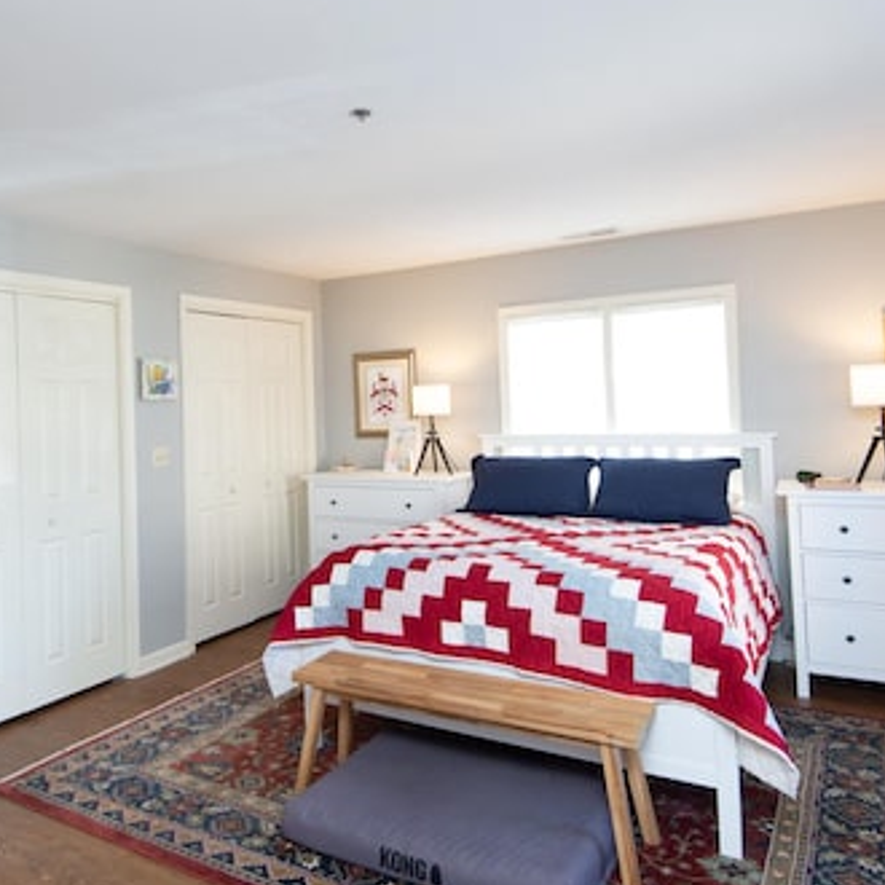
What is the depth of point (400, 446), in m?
5.23
